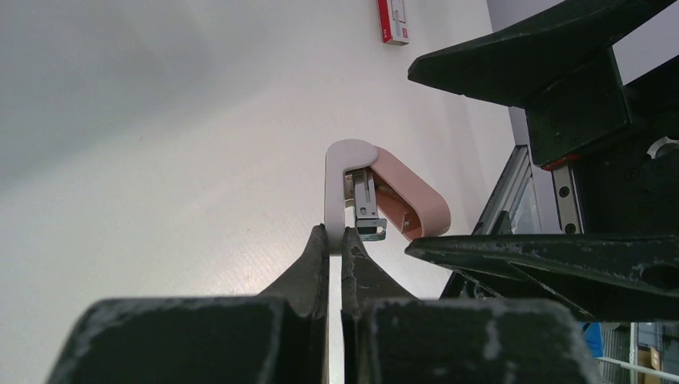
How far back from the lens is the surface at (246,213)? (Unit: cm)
Approx. 24.0cm
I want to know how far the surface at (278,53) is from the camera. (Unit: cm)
Approx. 26.1cm
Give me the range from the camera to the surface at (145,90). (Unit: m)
Approx. 0.192m
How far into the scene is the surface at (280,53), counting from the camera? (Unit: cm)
Approx. 26.3cm
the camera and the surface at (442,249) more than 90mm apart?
Yep
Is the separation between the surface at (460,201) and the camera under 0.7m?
Yep
